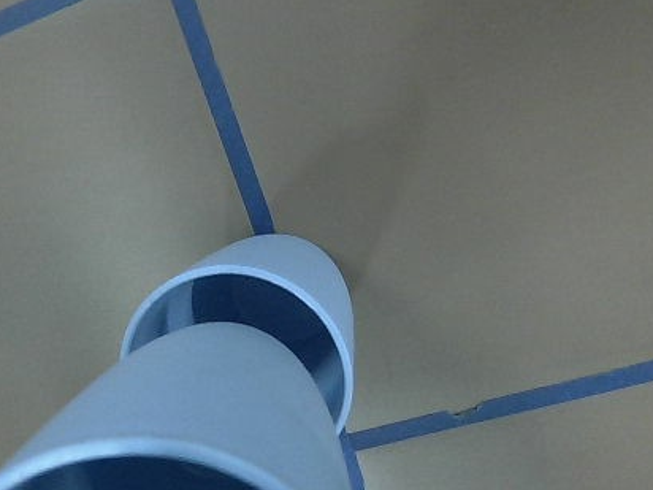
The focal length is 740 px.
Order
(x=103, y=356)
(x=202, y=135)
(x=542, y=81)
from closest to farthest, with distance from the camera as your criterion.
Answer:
(x=542, y=81), (x=202, y=135), (x=103, y=356)

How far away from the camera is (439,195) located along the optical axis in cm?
32.4

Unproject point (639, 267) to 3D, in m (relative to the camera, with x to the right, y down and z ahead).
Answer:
(0.133, 0.010, 0.320)

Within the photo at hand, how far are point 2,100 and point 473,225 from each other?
0.729 feet

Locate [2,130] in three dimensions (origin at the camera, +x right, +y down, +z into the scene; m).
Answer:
(-0.152, -0.054, 0.343)

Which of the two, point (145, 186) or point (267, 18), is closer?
point (267, 18)

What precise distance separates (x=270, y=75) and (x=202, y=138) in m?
0.042

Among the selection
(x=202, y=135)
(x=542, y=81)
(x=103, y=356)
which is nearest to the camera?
(x=542, y=81)

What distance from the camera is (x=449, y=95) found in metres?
0.314

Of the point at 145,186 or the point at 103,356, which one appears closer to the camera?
the point at 145,186

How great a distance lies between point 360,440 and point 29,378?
173 millimetres

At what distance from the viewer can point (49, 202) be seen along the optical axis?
34.8 cm

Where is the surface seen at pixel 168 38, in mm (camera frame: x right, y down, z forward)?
(-69, -89, 324)

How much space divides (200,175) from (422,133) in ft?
0.330

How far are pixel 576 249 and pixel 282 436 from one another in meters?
0.220

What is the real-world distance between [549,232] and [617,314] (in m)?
0.048

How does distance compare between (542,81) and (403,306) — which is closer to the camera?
(542,81)

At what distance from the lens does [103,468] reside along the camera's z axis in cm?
17.6

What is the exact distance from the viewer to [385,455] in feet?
1.167

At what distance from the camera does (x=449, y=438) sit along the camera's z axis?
0.349 meters

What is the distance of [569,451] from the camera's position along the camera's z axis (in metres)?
0.342

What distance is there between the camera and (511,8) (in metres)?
0.304

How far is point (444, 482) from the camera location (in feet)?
1.164
